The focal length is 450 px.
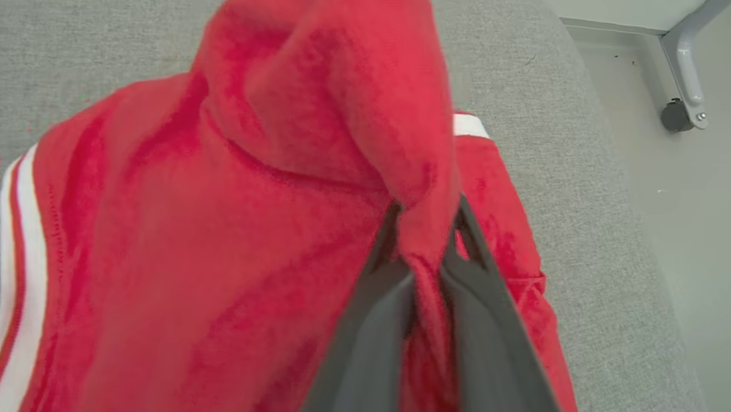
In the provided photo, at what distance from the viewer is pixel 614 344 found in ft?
0.778

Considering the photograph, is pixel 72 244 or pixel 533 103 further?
pixel 533 103

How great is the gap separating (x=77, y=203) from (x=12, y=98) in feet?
0.253

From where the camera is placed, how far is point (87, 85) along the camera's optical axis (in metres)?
0.229

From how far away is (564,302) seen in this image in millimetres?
238

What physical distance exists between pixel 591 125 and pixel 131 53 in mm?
279

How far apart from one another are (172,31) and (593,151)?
10.36 inches

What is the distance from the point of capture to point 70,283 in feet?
0.604

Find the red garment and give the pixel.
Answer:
(209, 279)

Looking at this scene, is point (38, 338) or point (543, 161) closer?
point (38, 338)

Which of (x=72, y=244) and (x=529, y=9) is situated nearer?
(x=72, y=244)

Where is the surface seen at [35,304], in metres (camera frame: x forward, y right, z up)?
(0.180, -0.122, -0.036)

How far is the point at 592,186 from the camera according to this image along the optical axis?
26.9cm

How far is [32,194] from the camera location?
184 mm

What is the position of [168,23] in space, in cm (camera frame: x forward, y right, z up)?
(25.1, -10.9, 10.1)

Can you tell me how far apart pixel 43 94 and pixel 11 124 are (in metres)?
0.020

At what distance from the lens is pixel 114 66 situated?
0.772 feet

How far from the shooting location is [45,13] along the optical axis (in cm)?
23.9
